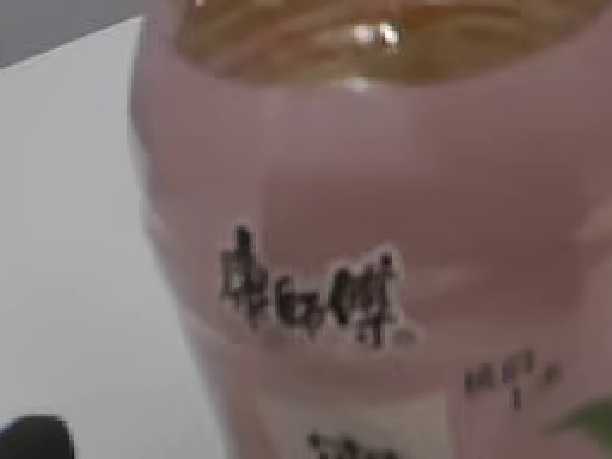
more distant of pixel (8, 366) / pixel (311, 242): pixel (8, 366)
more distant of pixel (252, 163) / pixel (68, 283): pixel (68, 283)
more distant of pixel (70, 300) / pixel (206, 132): pixel (70, 300)
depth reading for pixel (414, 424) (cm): 12
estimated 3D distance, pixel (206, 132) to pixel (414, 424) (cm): 4
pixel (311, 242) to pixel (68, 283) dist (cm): 27
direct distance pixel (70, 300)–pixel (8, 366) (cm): 3
